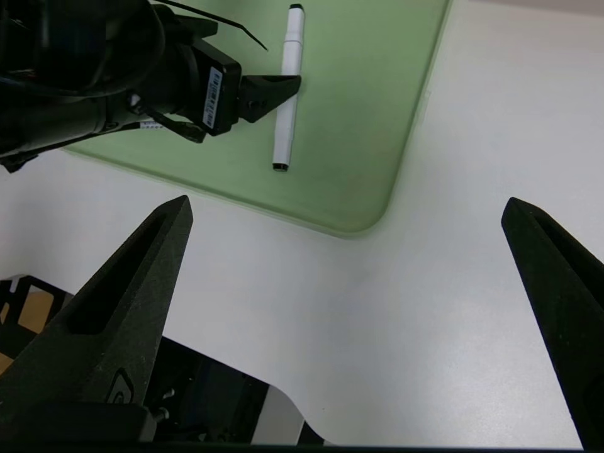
Is the camera more than 200mm away from the white table @ x=470, y=284? Reply YES or NO.
YES
Which of pixel x=546, y=423 and pixel x=239, y=352 is at the greater distance from the camera?
Pixel x=239, y=352 lies farther out.
Which is the more faraway one, pixel x=333, y=196 or pixel x=0, y=211?
Pixel x=0, y=211 is the more distant one.
What's the distance from my viewpoint to pixel x=226, y=228 (mm)?
385mm from the camera.
